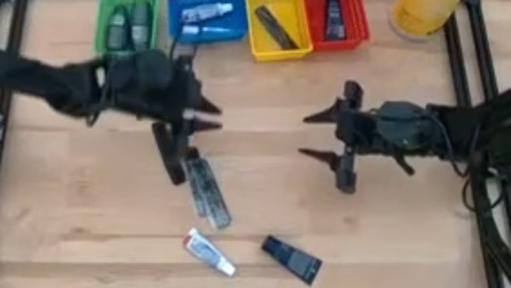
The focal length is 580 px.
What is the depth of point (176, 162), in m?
0.902
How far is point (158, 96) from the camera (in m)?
0.904
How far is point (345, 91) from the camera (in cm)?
94.1
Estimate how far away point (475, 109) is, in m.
0.825
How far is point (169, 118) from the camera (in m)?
0.920
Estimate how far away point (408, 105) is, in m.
0.822
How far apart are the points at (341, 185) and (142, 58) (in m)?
0.358
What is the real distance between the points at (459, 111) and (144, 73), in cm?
46.4
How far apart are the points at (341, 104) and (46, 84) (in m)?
0.464
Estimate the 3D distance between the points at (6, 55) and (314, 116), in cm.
49.3
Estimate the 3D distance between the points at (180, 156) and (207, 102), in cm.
12.2
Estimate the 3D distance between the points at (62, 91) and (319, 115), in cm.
41.6
